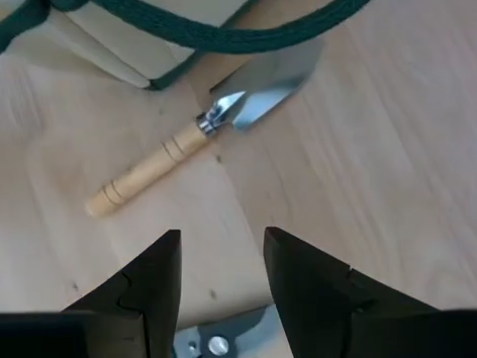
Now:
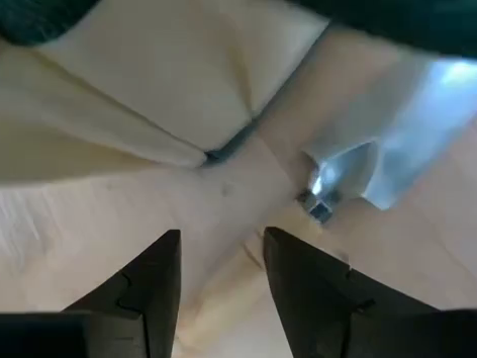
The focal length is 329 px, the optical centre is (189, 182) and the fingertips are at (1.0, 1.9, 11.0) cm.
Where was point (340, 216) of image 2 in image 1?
[218, 132]
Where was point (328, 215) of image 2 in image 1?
[211, 130]
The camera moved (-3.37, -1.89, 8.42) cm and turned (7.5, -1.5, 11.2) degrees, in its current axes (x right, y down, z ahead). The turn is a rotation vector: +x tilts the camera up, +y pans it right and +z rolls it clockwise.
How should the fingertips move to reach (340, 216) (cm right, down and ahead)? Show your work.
Same point in image 1: (218, 132)
Lens distortion: small
With the camera's turn undone = (218, 132) rotated by (-7.5, 1.5, -11.2) degrees = (220, 170)
Disparity in x = 220 − 340 = -120 px
Pixels from centre = 220 − 189 = 31 px
Depth = (focal length × move right − pixels from centre × move ahead) / disparity = (329 × (-3.37) − 31 × 8.42) / (-120) = (-1108.73 − 261.02) / (-120) = -1369.75 / (-120) = 11.4 cm
Right of the camera = (x − centre x) × depth / focal length = (340 − 189) × 11.4 / 329 = 5.2 cm
Down from the camera = (y − centre y) × depth / focal length = (216 − 182) × 11.4 / 329 = 1.2 cm
From the fingertips = (right, down, depth) − fingertips = (5.2, 1.2, 11.4) − (1.0, 1.9, 11.0) = (4.2, -0.7, 0.4) cm
Between the fingers? maybe
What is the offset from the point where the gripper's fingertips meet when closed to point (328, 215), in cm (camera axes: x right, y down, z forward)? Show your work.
Same point in image 1: (211, 130)
Lens distortion: small
With the camera's turn undone = (211, 130) rotated by (-7.5, 1.5, -11.2) degrees = (213, 169)
Disparity in x = 213 − 328 = -115 px
Pixels from centre = 213 − 189 = 24 px
Depth = (focal length × move right − pixels from centre × move ahead) / disparity = (329 × (-3.37) − 24 × 8.42) / (-115) = (-1108.73 − 202.08) / (-115) = -1310.81 / (-115) = 11.4 cm
Right of the camera = (x − centre x) × depth / focal length = (328 − 189) × 11.4 / 329 = 4.8 cm
Down from the camera = (y − centre y) × depth / focal length = (215 − 182) × 11.4 / 329 = 1.1 cm
From the fingertips = (right, down, depth) − fingertips = (4.8, 1.1, 11.4) − (1.0, 1.9, 11.0) = (3.8, -0.8, 0.4) cm
Between the fingers? maybe
